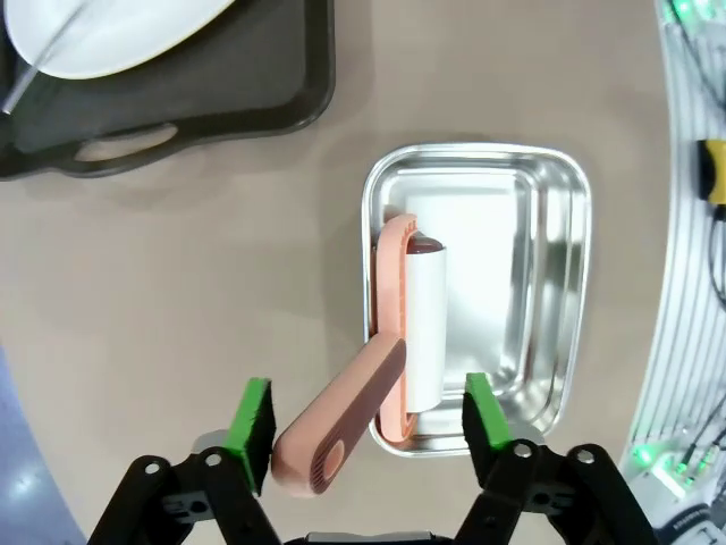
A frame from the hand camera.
* **the pink handle near column 342, row 436 distance from lens:** 5.7 inches
* **the spot at column 668, row 199 distance from lens:** 10.1 inches
* **the spot at column 259, row 74 distance from lens:** 9.1 inches
